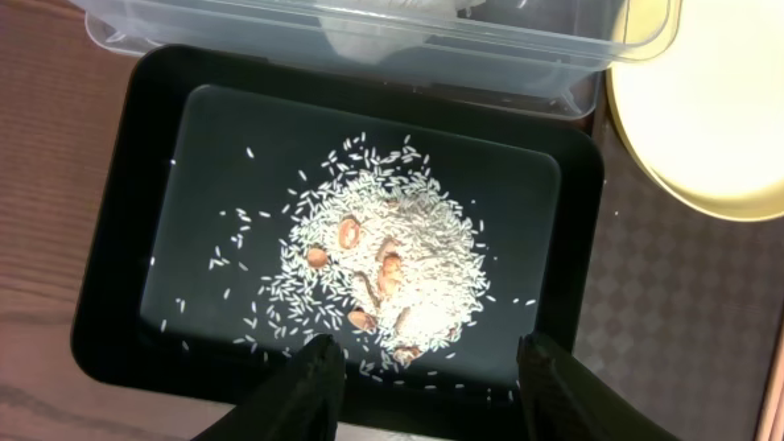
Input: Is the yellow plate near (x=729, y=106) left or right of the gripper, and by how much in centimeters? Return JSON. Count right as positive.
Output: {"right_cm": 20.8}
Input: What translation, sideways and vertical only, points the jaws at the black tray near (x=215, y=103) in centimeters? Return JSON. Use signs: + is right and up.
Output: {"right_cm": -13.3, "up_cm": 1.0}
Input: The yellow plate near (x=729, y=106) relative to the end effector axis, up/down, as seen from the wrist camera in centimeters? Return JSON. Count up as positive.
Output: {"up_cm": 0.4}
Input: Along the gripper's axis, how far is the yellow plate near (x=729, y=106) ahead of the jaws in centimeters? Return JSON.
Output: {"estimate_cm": 22.0}
